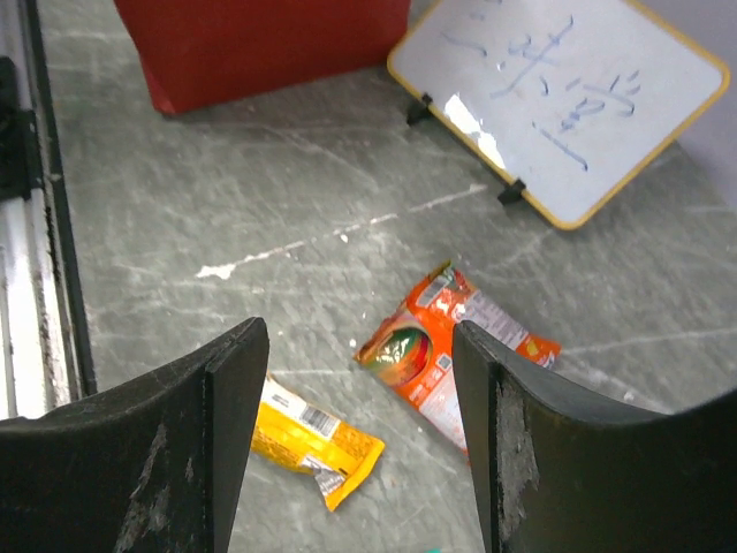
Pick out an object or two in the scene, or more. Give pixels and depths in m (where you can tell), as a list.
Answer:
- paper bag (265, 46): 0.478 m
- chip bag (449, 363)

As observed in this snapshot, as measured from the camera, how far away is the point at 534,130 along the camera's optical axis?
48.5 centimetres

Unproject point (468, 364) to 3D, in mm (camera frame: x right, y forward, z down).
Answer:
(26, 129, 26)

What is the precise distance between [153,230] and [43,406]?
0.18 metres

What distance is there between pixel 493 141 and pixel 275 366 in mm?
331

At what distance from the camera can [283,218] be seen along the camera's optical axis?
477 mm

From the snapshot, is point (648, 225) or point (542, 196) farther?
point (648, 225)

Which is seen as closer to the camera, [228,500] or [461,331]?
[228,500]

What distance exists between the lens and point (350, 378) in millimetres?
412

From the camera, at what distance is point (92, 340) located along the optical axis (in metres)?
0.41

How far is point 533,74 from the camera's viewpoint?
0.49 meters

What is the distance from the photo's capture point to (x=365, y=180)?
50.6cm

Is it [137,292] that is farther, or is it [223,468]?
[137,292]

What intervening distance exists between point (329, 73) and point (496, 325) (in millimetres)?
372

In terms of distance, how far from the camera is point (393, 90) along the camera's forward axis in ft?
1.86

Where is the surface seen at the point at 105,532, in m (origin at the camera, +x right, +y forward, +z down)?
(-0.038, 0.063, 0.036)

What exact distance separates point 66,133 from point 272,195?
246 millimetres

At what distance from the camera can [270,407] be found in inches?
14.81
